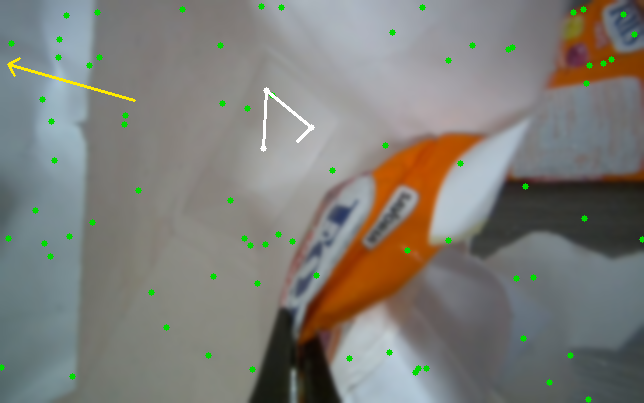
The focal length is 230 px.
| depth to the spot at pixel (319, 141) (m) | 0.295 |
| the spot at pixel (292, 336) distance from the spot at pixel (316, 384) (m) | 0.015 |
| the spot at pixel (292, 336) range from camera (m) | 0.073 |
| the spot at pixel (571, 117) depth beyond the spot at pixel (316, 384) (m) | 0.090 |
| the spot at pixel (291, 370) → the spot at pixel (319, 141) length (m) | 0.262 |
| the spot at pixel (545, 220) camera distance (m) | 0.167 |
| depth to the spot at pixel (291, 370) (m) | 0.062 |
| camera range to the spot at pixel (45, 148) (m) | 0.064 |
